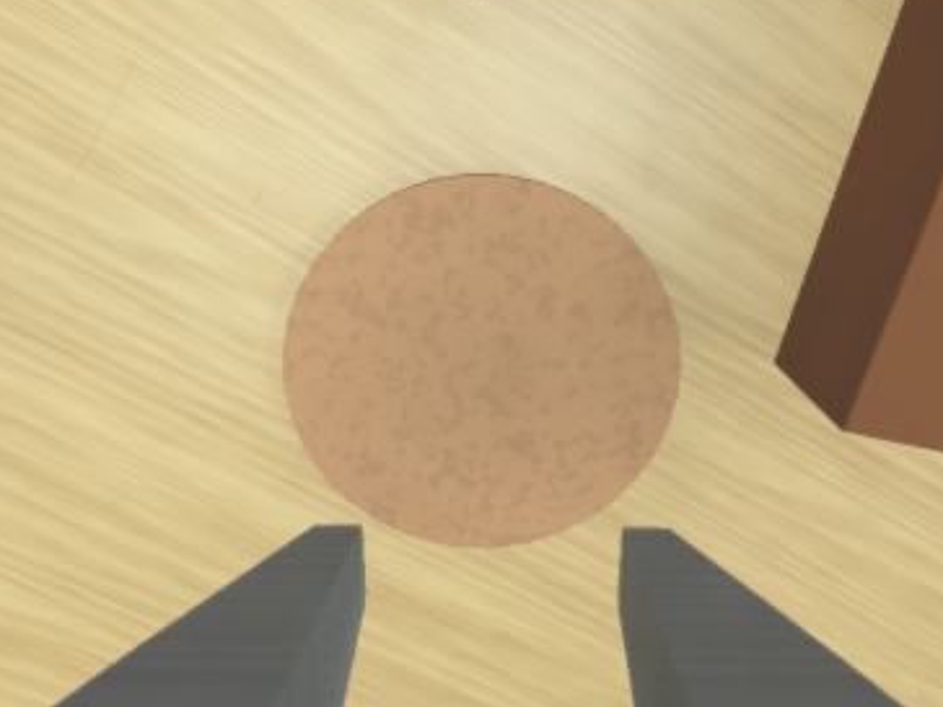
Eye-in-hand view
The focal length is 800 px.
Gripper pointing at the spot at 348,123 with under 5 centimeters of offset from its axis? no
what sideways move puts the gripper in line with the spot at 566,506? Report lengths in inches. right by 0.7 inches
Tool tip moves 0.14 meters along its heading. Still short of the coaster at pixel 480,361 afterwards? no
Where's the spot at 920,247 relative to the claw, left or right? right
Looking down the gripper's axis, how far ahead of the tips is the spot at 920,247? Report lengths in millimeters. 37 millimeters
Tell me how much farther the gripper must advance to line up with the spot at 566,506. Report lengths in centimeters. 7.4 centimeters
